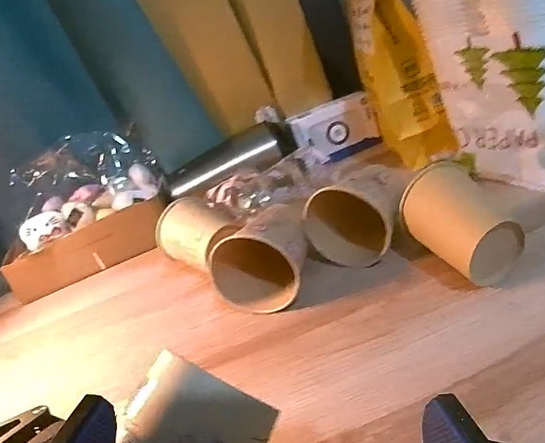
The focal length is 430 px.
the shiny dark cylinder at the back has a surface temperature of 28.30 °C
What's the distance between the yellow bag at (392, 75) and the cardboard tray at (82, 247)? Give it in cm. 43.1 centimetres.
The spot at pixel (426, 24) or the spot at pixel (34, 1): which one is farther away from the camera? The spot at pixel (34, 1).
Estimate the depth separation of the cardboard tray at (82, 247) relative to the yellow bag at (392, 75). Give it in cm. 7.4 centimetres.
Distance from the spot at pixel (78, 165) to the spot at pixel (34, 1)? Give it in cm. 25.9 centimetres.
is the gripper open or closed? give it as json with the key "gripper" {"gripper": "open"}
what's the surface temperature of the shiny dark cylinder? 28.30 °C
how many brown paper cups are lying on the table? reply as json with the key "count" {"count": 4}
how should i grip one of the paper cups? gently, so it doesn't get crushed
